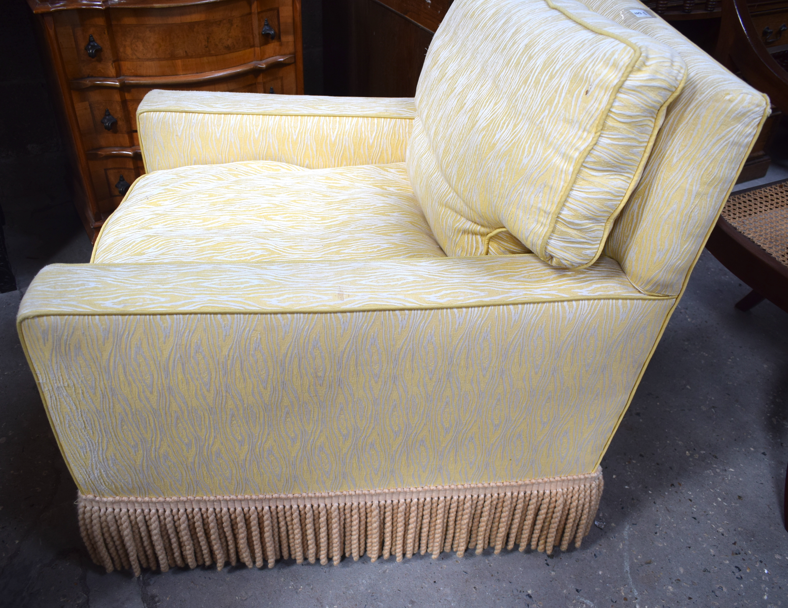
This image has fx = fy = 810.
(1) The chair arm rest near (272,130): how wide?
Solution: 0.12 m
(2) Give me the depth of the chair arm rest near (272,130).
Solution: 1.53 m
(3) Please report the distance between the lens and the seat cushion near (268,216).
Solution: 1.37 m
